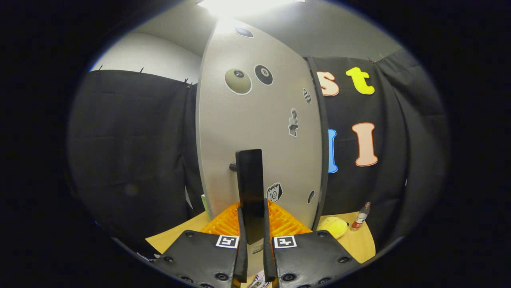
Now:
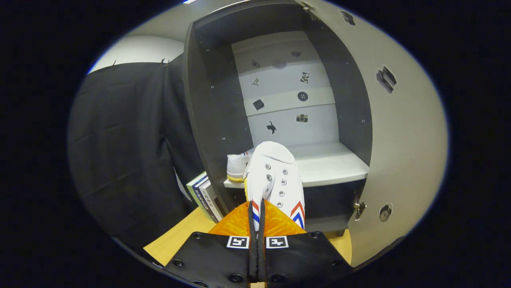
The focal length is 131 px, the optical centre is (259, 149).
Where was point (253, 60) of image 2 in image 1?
hidden
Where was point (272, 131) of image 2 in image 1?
hidden
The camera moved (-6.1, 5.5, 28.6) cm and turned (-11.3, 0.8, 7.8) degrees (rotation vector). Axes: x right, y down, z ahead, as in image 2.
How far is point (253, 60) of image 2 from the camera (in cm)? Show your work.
Same point in image 1: hidden, so can't triangulate
Depth by eye ≈ 41.8 cm
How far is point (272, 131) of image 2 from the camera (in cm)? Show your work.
Same point in image 1: hidden, so can't triangulate
Depth by eye ≈ 49.5 cm
